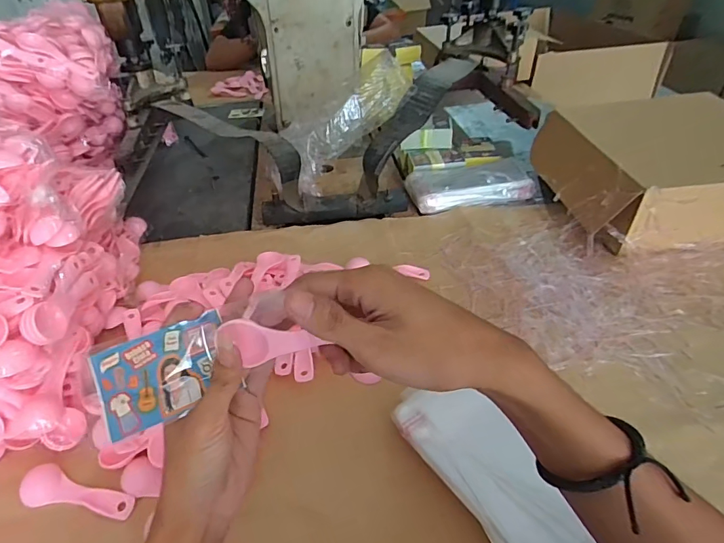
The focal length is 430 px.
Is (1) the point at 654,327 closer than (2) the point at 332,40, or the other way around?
(1) the point at 654,327

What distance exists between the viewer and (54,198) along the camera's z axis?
410 mm

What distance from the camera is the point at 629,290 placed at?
55.7 cm

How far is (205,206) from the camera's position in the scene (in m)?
0.744

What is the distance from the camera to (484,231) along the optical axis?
66.4cm

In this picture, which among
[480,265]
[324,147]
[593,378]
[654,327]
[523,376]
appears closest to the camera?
[523,376]

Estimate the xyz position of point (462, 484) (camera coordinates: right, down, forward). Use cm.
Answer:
(8.0, 17.3, 35.9)

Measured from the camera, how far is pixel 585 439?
9.53 inches

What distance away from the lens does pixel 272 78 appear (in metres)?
0.813

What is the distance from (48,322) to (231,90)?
1.079 metres

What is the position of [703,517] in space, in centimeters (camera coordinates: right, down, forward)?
(18.0, 13.1, 25.0)

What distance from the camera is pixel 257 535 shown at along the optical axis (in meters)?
0.340

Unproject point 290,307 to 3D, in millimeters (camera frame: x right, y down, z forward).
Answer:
(-37, 19, 218)

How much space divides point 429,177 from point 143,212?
50.0cm

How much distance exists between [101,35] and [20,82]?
0.163 m

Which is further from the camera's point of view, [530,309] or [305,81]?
[305,81]

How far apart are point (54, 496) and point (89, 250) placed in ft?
0.836

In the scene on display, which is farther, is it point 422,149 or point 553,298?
point 422,149

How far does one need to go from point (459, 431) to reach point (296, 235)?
38.4 centimetres

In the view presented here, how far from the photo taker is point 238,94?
1238 millimetres

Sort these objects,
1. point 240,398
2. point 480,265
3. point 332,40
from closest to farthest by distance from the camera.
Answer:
point 240,398 < point 480,265 < point 332,40

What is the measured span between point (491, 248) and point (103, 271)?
20.02 inches

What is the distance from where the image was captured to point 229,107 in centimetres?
115.7
